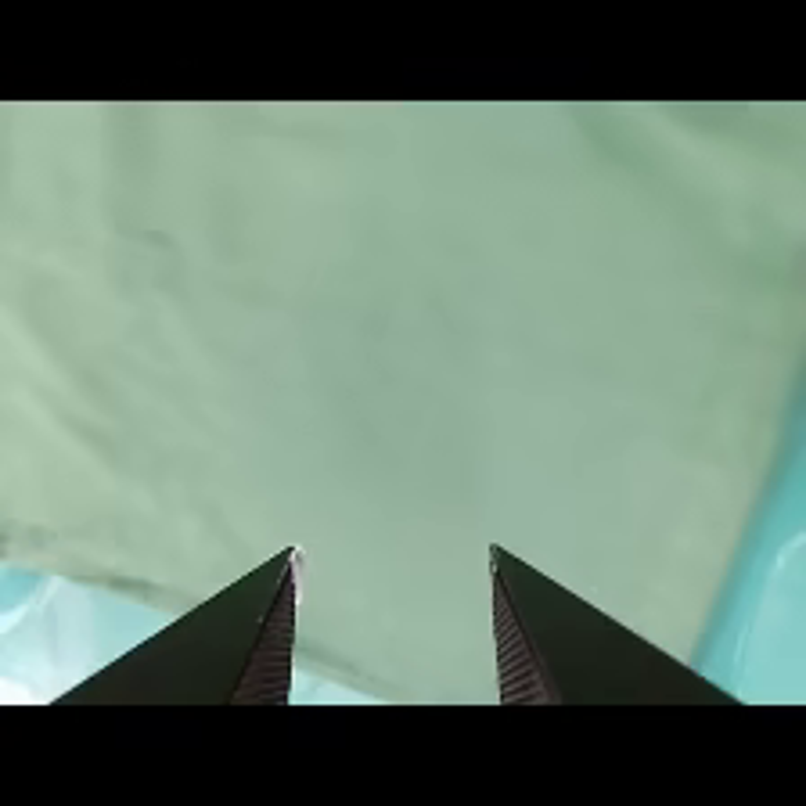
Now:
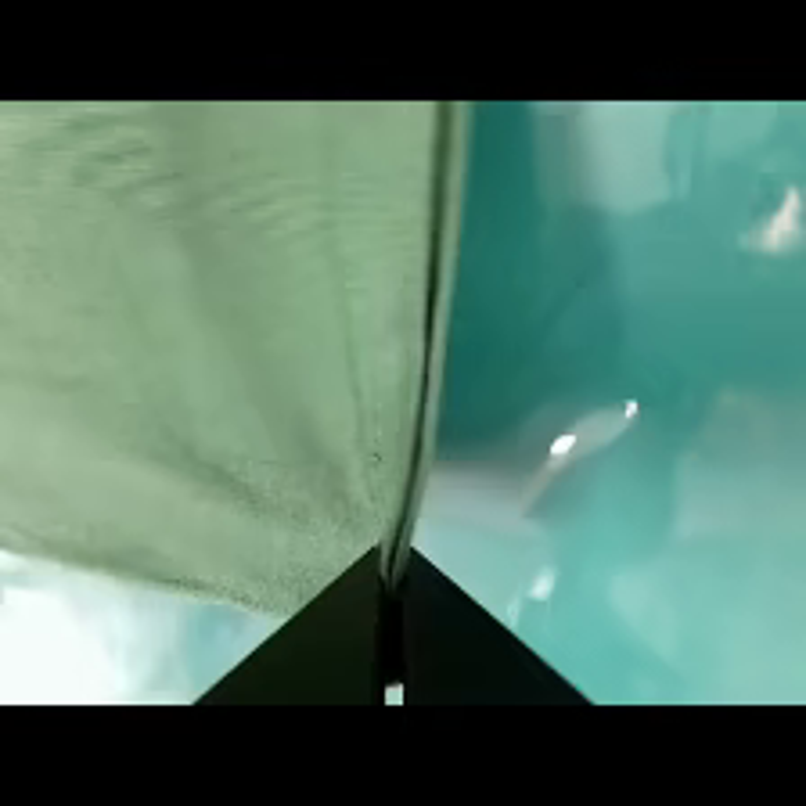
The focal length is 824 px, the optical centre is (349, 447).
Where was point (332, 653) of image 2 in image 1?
on the gripper
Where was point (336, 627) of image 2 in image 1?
on the gripper
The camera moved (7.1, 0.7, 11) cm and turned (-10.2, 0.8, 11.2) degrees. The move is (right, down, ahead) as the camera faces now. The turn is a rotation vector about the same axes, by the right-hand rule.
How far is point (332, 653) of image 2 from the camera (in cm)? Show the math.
Same point in image 1: it moves with the camera, so can't triangulate
Estimated depth ≈ 11.6 cm
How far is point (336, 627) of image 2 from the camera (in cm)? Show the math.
Same point in image 1: it moves with the camera, so can't triangulate
Estimated depth ≈ 12.3 cm
